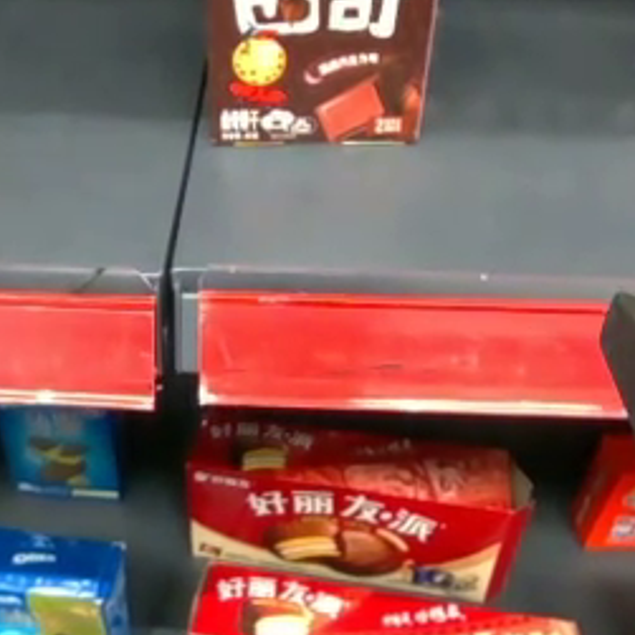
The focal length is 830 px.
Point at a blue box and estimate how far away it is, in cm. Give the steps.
Pixel: (61, 441)
Edge pixels: (7, 450), (118, 454)
Apparent size = sqrt((118 - 7)^2 + (454 - 450)^2) = 111 px
True size ≈ 9.3 cm
Depth = focal length * true size / apparent size = 830 * 9.3 / 111 = 69.5 cm
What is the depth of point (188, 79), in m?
0.394
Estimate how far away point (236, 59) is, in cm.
31.8
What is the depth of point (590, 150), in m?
0.338
